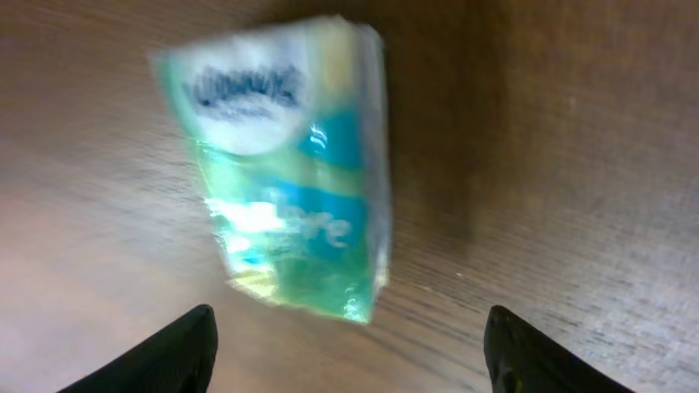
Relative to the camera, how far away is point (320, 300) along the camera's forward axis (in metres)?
0.092

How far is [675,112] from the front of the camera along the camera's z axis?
0.075m

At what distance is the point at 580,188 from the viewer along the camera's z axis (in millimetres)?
88

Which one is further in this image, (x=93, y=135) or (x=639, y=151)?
(x=93, y=135)

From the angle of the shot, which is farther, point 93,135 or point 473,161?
point 93,135

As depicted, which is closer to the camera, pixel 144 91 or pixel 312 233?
pixel 312 233

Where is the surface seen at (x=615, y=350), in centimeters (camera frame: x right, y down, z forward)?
(7.9, 4.6, 10.3)

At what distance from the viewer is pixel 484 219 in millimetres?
100

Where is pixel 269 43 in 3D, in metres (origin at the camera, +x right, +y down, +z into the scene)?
(-0.015, -0.030, 0.068)

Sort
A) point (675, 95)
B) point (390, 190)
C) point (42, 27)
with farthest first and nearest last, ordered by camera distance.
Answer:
point (42, 27) → point (390, 190) → point (675, 95)

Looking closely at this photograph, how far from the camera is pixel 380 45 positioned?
9.0 cm

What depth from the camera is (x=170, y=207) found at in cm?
14.3

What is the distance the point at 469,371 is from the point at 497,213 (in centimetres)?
6.4

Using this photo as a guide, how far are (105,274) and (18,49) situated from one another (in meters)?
0.108

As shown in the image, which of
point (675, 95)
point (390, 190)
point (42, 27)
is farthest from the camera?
point (42, 27)

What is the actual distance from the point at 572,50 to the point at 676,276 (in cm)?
6.3

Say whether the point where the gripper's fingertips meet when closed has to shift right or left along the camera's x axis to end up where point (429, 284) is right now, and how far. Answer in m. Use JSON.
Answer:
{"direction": "right", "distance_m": 0.027}

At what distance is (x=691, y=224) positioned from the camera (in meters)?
0.083

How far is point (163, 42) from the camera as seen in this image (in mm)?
112

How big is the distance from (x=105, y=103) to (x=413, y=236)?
12.3 centimetres

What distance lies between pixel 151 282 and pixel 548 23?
0.609 feet

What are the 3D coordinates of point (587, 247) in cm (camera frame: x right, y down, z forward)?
(6.4, 1.4, 9.3)

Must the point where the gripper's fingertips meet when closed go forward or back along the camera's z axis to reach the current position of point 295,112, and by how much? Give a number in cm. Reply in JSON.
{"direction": "back", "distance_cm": 2.3}

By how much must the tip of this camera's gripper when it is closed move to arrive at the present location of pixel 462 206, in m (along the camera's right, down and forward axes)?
(0.033, -0.032, 0.006)

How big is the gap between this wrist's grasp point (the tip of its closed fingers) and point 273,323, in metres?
0.068

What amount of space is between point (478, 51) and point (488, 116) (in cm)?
1.6

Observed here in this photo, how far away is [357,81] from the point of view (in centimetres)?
7.2
